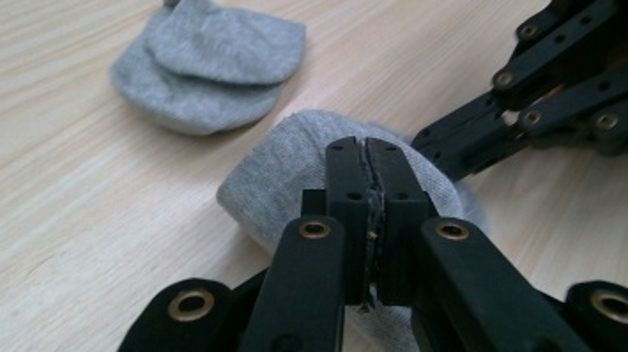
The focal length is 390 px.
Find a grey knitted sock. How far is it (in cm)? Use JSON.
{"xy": [211, 59], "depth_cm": 17.0}
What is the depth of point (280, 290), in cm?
5.5
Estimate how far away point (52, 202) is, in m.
0.142
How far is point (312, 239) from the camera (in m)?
0.066
